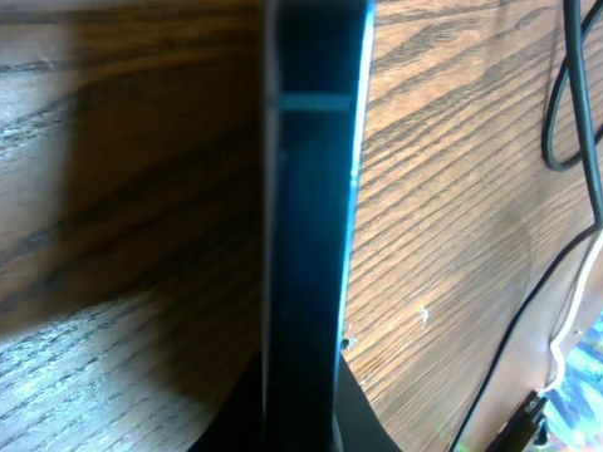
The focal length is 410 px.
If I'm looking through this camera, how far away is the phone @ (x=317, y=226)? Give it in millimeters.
approx. 57 millimetres
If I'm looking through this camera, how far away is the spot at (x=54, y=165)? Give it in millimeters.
approx. 71 millimetres
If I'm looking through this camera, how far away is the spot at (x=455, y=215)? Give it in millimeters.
approx. 193 millimetres
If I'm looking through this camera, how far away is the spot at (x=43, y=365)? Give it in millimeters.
approx. 83 millimetres
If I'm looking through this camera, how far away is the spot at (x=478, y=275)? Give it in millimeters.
approx. 246 millimetres
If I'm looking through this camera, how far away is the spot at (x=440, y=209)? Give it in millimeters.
approx. 179 millimetres
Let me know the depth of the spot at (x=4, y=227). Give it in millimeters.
approx. 69 millimetres
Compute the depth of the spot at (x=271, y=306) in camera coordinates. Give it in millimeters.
approx. 61 millimetres
